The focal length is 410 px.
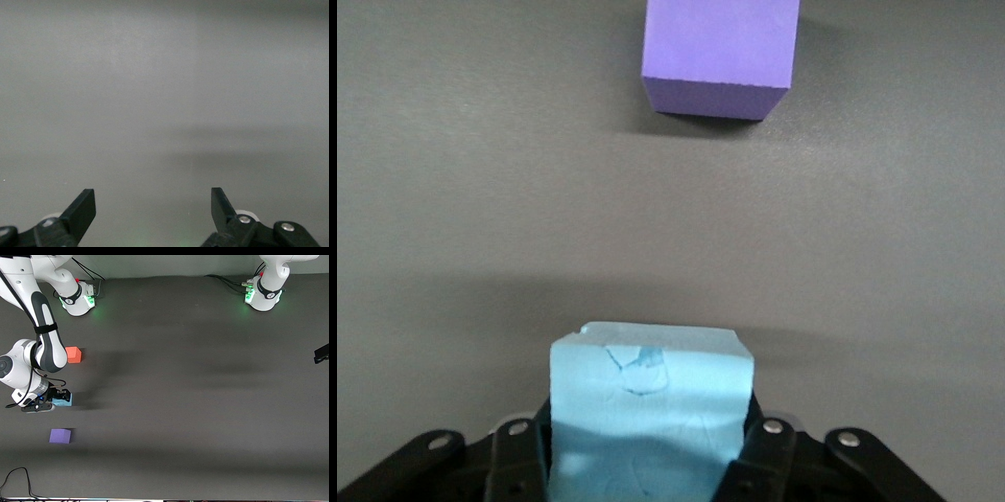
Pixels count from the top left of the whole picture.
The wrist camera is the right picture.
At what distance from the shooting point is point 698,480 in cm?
11.7

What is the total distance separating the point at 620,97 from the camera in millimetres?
223

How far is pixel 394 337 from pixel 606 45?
0.211 m

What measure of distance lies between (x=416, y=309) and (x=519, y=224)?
8.2 centimetres

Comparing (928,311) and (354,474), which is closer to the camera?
(928,311)

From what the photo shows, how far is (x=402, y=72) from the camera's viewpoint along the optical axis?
226 millimetres

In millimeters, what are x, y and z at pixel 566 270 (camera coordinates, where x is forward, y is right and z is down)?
(233, -62, 10)

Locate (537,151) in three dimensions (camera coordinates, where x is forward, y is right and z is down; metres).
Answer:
(0.227, -0.077, -0.057)

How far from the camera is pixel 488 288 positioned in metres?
0.236

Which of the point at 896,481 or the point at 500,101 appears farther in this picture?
the point at 500,101

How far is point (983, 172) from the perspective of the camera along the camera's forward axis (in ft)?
0.723

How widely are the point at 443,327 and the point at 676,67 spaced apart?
0.648 ft

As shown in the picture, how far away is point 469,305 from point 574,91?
0.453 ft

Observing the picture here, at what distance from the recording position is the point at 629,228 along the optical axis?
0.754 ft

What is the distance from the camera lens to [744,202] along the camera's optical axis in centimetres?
22.6

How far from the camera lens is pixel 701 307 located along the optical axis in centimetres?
23.3

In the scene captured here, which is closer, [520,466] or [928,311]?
[520,466]
